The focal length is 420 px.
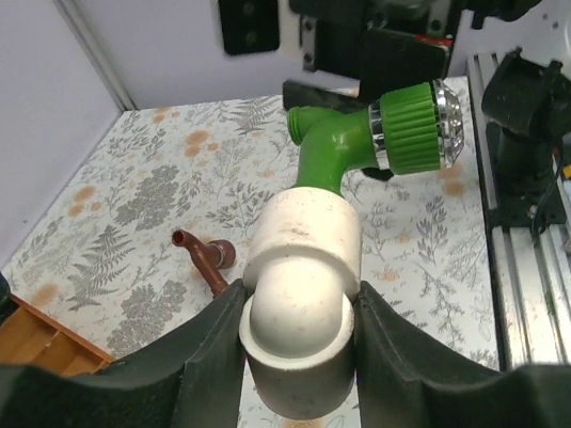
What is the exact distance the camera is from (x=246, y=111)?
80.7 centimetres

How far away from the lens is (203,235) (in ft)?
1.957

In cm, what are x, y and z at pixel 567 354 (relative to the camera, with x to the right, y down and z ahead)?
(25.9, 12.9, 35.7)

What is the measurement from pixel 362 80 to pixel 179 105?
76.8cm

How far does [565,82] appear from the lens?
1.325 ft

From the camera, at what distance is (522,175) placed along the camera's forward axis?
495 millimetres

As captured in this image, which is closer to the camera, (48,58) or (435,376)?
(435,376)

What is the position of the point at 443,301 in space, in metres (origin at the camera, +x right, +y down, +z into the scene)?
(0.168, 0.093, 0.428)

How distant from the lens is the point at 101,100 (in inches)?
36.28

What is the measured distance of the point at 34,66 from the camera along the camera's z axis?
0.768 meters

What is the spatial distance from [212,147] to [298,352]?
672 mm

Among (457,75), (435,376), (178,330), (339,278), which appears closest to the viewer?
(435,376)

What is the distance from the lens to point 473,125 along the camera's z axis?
24.30 inches

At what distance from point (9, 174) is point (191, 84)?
387mm

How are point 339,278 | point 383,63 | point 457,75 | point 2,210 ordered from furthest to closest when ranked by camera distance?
point 457,75 > point 2,210 > point 383,63 > point 339,278

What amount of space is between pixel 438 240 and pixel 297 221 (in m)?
0.404

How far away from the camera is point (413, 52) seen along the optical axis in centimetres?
23.0

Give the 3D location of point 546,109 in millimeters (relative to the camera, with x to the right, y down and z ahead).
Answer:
(269, -108, 414)

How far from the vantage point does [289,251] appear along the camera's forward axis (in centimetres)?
11.8

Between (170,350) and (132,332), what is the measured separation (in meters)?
0.468

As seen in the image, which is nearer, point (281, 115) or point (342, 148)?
point (342, 148)

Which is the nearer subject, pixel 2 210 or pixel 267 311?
pixel 267 311

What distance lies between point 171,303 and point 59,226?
304mm
